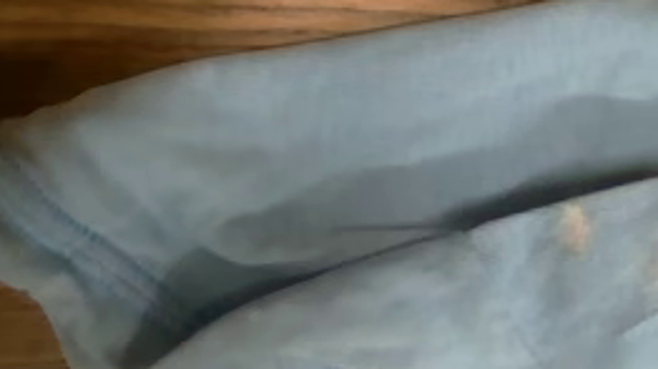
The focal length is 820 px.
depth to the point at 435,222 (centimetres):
22.1
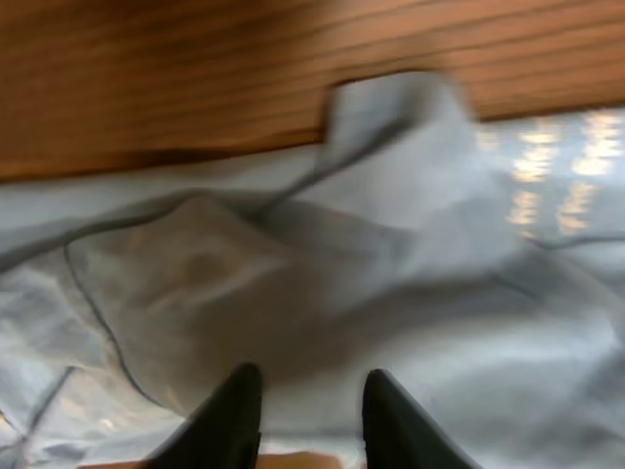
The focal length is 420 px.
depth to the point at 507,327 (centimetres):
17.4
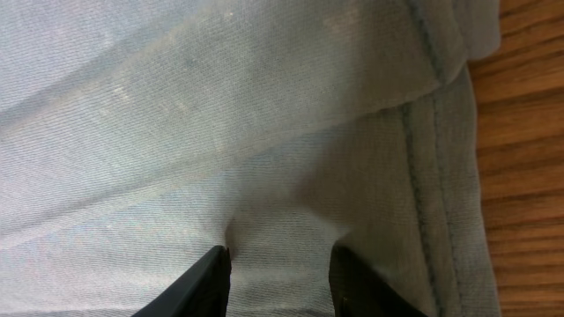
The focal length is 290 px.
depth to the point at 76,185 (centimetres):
10.4
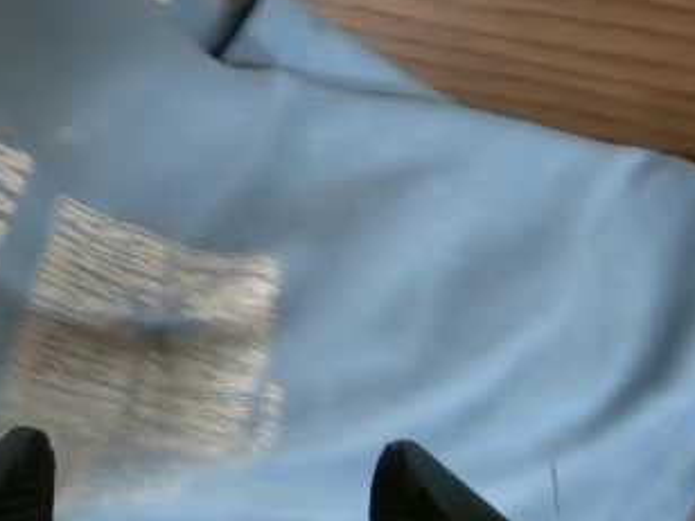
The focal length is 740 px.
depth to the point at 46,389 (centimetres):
19.0
